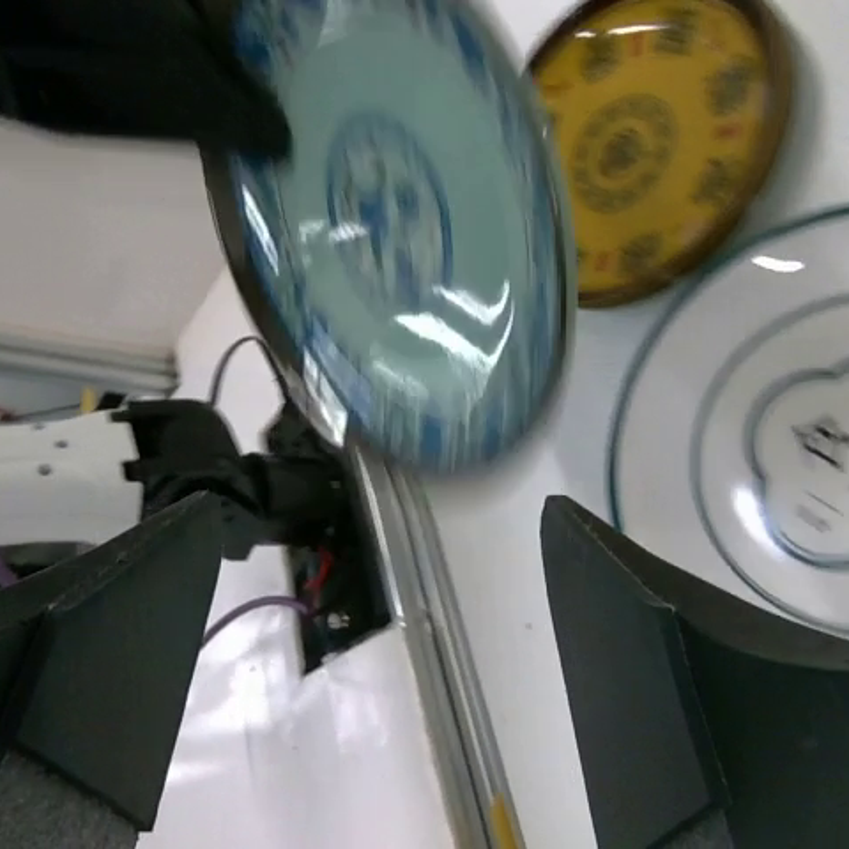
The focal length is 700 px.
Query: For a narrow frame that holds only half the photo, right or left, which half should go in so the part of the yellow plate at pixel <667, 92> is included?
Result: Right.
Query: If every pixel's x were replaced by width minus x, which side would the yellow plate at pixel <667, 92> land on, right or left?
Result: Left.
